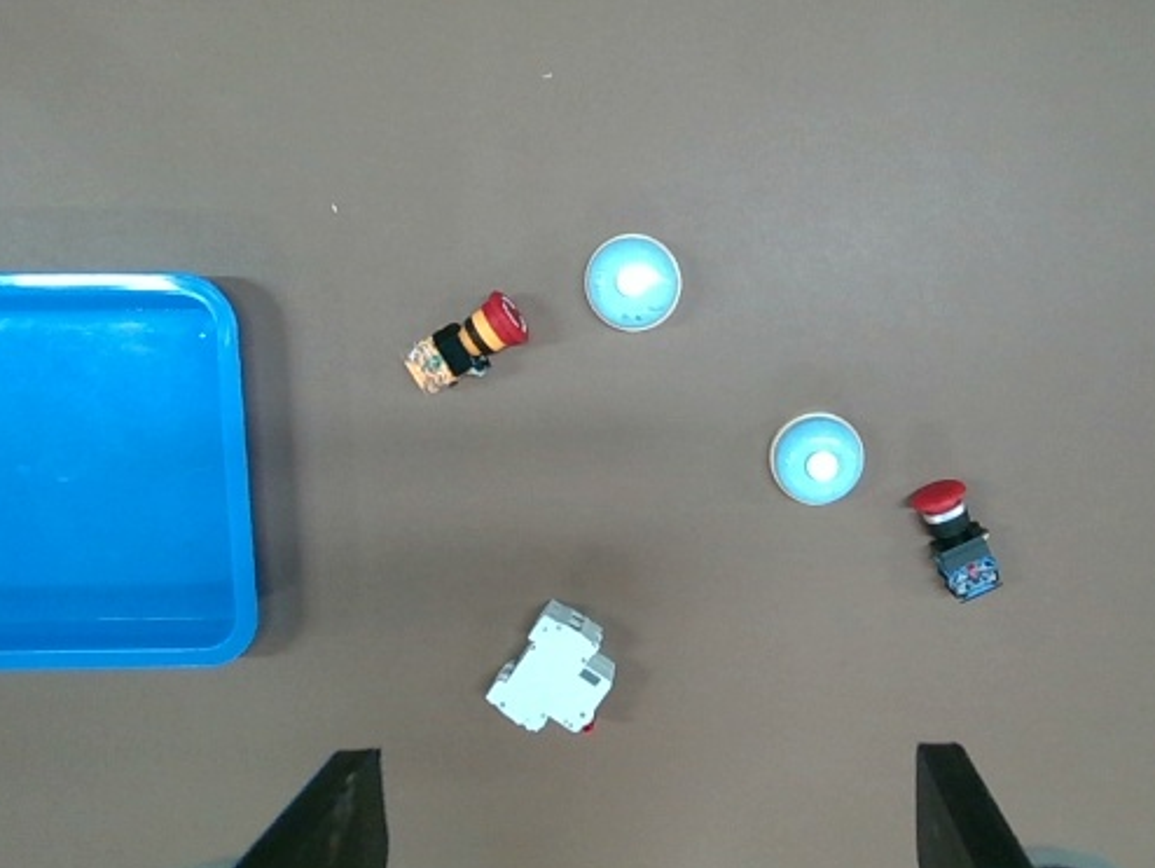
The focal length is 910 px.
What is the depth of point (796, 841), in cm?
67.0
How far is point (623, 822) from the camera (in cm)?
66.5
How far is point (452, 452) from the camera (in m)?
0.626
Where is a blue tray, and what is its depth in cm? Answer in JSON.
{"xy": [104, 499], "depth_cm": 62.6}
